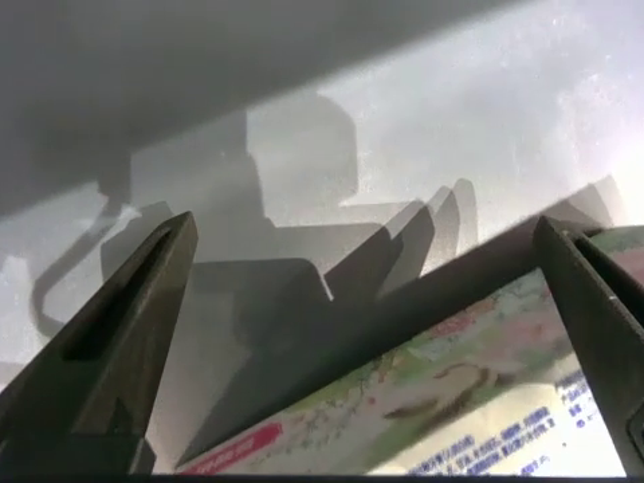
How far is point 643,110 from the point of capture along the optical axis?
17.9cm

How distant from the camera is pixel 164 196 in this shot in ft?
0.50

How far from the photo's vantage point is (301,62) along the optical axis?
16.2 cm

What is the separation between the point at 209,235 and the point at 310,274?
0.04 m

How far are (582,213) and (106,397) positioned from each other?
0.600 feet

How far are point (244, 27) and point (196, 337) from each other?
4.34 inches

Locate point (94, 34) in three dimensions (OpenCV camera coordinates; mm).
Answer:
(-75, -69, 150)

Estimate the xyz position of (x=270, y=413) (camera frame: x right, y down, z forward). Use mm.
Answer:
(-19, 63, 163)

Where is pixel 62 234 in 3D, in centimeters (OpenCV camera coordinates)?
(-8.4, -0.2, 14.6)

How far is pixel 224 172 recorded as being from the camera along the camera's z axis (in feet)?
0.51

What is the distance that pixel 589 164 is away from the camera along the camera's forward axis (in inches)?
7.05

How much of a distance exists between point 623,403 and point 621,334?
0.01 meters

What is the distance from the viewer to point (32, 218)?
0.14 meters

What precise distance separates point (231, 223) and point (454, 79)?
10.1 cm

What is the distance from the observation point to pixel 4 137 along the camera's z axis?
144 mm

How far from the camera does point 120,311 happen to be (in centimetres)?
9.3

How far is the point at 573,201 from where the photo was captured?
180mm

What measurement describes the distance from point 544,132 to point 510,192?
28 millimetres
